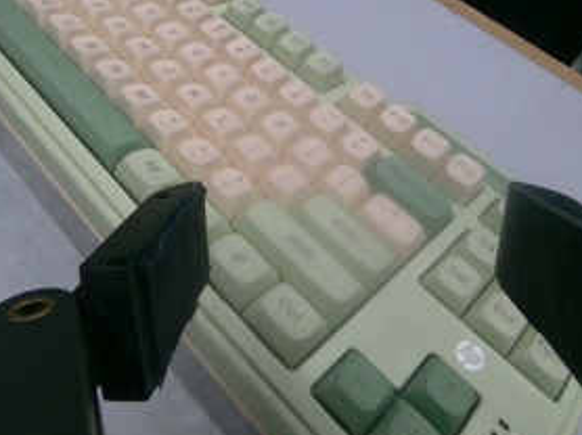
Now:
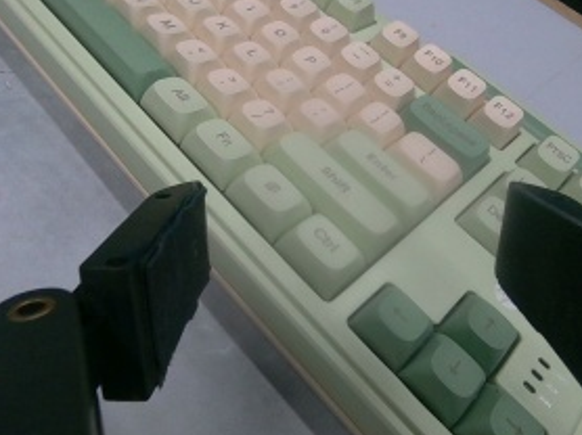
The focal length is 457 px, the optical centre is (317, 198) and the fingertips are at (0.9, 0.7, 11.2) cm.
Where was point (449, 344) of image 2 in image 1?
[409, 410]
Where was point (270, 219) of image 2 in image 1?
[237, 290]
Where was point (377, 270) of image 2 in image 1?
[341, 336]
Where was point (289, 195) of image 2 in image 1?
[255, 265]
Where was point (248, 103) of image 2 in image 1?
[218, 172]
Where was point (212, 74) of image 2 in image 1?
[183, 144]
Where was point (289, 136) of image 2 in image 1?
[257, 205]
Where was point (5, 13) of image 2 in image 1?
out of view
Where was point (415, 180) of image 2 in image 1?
[379, 244]
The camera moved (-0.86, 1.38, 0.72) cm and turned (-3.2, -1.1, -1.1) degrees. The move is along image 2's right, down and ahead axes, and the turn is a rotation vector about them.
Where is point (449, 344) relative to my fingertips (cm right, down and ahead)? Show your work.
Match in image 1: (409, 410)
Lens distortion: small
With the camera's turn undone = (409, 410) rotated by (3.2, 1.1, 1.1) degrees = (412, 382)
Disparity in y = 382 - 344 = 38 px
Pixels from centre = 382 - 198 = 184 px
Depth = (focal length * move down - pixels from centre * move ahead) / disparity = (457 * 1.38 - 184 * 0.72) / 38 = (630.66 - 132.48) / 38 = 498.18 / 38 = 13.1 cm
Right of the camera = (x - centre x) * depth / focal length = (449 - 317) * 13.1 / 457 = 3.8 cm
Down from the camera = (y - centre y) * depth / focal length = (344 - 198) * 13.1 / 457 = 4.2 cm
From the fingertips = (right, down, depth) - fingertips = (3.8, 4.2, 13.1) - (0.9, 0.7, 11.2) = (2.9, 3.5, 1.9) cm
Would the fingertips close on that exact spot? no
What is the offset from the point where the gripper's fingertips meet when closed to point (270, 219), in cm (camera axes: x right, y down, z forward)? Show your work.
Match in image 1: (237, 290)
Lens distortion: small
With the camera's turn undone = (237, 290) rotated by (3.2, 1.1, 1.1) degrees = (245, 262)
Disparity in y = 262 - 219 = 43 px
Pixels from centre = 262 - 198 = 64 px
Depth = (focal length * move down - pixels from centre * move ahead) / disparity = (457 * 1.38 - 64 * 0.72) / 43 = (630.66 - 46.08) / 43 = 584.58 / 43 = 13.6 cm
Right of the camera = (x - centre x) * depth / focal length = (270 - 317) * 13.6 / 457 = -1.4 cm
Down from the camera = (y - centre y) * depth / focal length = (219 - 198) * 13.6 / 457 = 0.6 cm
From the fingertips = (right, down, depth) - fingertips = (-1.4, 0.6, 13.6) - (0.9, 0.7, 11.2) = (-2.3, -0.1, 2.4) cm
Would the fingertips close on that exact spot? no
